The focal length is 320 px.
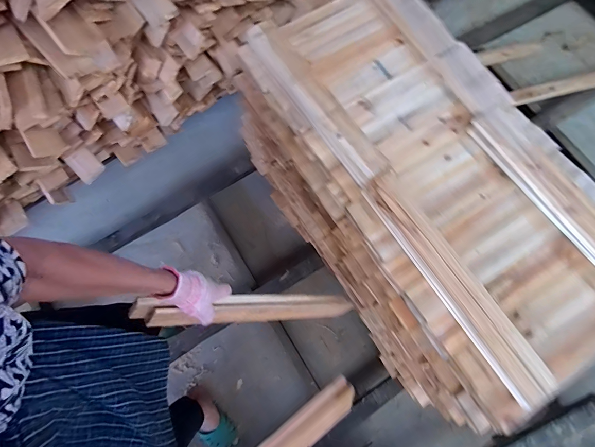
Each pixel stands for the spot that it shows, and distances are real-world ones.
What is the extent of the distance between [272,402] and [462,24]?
1795mm

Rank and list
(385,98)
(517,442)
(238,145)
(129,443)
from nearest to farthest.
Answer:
(129,443), (385,98), (517,442), (238,145)

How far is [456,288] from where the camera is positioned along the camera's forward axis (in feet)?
2.029

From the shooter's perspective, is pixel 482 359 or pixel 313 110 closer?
pixel 482 359

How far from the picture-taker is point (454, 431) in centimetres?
106.6

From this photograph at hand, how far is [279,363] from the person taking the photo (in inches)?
42.80

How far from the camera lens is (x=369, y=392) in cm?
101.5

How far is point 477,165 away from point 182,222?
99.6cm

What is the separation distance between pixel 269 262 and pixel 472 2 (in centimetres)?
152.0

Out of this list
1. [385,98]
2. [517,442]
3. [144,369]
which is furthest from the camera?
[517,442]

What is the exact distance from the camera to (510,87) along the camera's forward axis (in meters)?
1.317

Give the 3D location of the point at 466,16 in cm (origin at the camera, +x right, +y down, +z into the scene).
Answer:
(78.8, -96.6, 151.5)

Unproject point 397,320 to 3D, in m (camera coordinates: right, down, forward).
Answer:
(0.226, 0.219, 0.733)

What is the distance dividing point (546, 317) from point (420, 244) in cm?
27.7

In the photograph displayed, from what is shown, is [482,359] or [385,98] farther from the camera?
[385,98]

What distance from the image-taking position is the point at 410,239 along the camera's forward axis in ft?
2.171

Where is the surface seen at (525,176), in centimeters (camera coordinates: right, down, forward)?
(49.5, -10.1, 70.5)

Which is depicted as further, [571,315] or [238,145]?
[238,145]

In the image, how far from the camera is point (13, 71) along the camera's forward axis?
78.4cm

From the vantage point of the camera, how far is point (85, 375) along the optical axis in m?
0.537

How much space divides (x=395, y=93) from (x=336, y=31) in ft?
0.764

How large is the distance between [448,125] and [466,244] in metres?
0.287

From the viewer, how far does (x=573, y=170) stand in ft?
2.391
